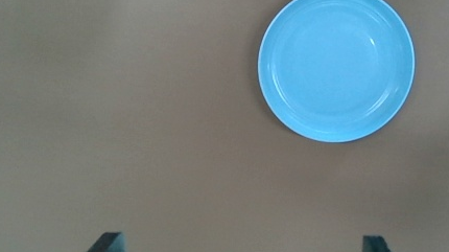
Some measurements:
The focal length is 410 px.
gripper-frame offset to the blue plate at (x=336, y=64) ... 3.8 inches to the right, 2.4 inches up and 14.9 inches forward.
